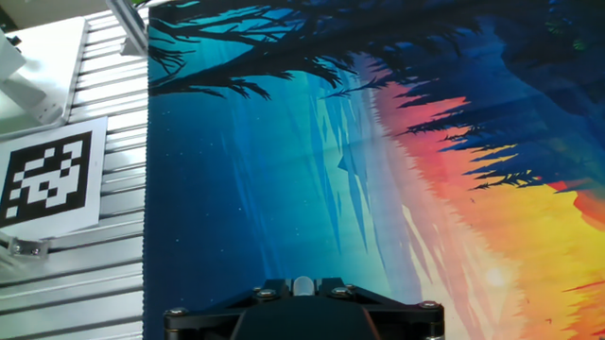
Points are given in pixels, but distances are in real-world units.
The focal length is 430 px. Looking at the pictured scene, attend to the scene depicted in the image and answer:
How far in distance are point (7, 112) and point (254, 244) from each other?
1.842 feet

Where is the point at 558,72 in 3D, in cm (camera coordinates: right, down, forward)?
(37.5, -15.5, 63.8)

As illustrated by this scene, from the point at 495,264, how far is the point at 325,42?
1.506 feet

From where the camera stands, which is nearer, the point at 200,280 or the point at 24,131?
the point at 200,280

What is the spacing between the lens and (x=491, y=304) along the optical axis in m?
0.490

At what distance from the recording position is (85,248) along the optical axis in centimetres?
62.0

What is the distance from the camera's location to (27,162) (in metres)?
0.726

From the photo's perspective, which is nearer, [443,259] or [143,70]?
[443,259]

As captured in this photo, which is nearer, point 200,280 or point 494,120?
point 200,280

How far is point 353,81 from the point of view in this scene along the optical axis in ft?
2.286

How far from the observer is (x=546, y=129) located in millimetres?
593

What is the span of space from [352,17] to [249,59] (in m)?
0.202

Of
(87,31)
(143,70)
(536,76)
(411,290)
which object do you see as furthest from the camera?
(87,31)

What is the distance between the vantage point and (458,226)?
544mm

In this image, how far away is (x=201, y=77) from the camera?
2.491 ft

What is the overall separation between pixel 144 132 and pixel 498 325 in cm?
59.1

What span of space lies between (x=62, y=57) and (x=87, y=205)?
360 mm

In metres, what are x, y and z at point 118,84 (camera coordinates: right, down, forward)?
(-0.344, -0.168, 0.787)

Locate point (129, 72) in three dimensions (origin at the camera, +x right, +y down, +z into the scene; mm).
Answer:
(-328, -194, 799)

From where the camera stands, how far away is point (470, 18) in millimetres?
724

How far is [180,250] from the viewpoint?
593mm

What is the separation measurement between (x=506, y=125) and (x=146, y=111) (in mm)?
576

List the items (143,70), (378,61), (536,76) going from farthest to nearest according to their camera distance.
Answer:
(143,70), (378,61), (536,76)
